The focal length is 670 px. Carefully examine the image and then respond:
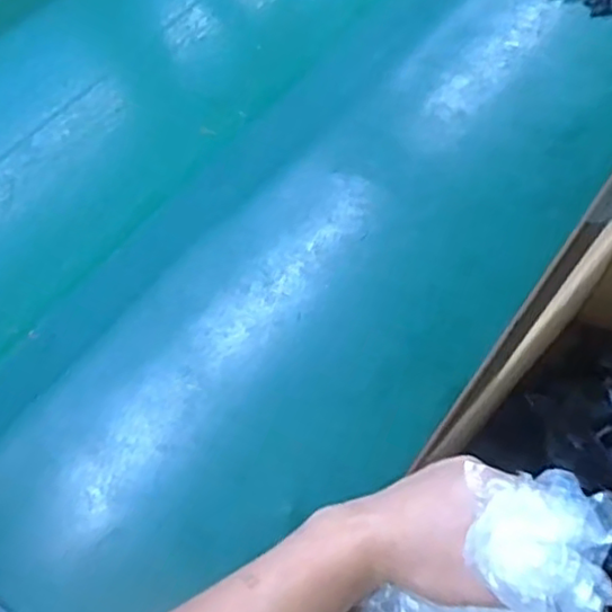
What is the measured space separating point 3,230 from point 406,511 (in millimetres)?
418

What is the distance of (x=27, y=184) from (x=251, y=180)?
0.211 meters

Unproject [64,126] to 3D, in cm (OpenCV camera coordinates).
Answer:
(-23.9, -17.7, 63.4)

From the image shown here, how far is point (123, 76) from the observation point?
665mm

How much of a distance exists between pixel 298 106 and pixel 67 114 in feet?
0.759

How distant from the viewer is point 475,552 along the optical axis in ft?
1.313

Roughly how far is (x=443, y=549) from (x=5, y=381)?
0.349 meters

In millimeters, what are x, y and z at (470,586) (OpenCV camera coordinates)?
(93, 161, 411)

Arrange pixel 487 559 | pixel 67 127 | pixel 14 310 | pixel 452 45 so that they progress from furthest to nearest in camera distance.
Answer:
pixel 452 45, pixel 67 127, pixel 14 310, pixel 487 559

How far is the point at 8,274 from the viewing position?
1.865 ft

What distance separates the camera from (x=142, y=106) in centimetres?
64.5

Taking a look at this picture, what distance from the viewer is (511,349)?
0.557 metres

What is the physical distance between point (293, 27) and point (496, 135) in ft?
0.830

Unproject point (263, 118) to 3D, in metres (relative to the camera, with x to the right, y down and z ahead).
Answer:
(-0.044, -0.185, 0.648)

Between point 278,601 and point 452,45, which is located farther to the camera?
point 452,45

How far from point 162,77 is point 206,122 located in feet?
0.263

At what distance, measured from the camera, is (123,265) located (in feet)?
1.893

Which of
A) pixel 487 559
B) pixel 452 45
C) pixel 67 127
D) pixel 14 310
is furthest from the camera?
pixel 452 45

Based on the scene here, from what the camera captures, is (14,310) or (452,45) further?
(452,45)

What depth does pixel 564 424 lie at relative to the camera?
26.72 inches

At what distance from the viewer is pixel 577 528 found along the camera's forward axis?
399 millimetres

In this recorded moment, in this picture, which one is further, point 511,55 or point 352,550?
point 511,55

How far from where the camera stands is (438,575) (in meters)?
0.414
